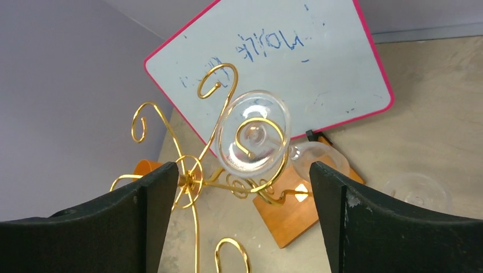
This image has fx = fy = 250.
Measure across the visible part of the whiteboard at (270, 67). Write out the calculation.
True size ≈ 44.8 cm
Edge pixels: (149, 74), (380, 62)
Size in pixels = √((380 − 149)² + (74 − 62)²) = 231 px
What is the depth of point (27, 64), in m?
0.60
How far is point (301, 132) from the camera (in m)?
0.50
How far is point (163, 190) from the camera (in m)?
0.12
